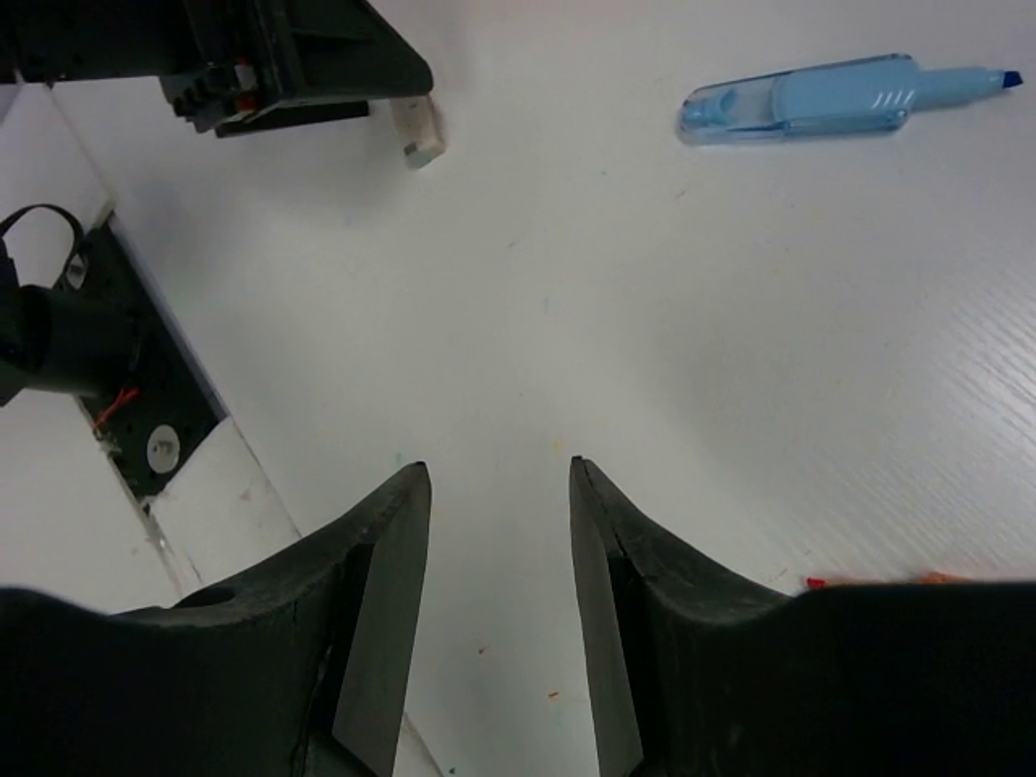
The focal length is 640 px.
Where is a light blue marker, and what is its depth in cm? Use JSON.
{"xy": [811, 99], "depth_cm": 23.9}
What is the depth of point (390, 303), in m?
0.334
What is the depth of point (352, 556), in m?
0.090
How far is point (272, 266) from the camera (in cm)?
37.7
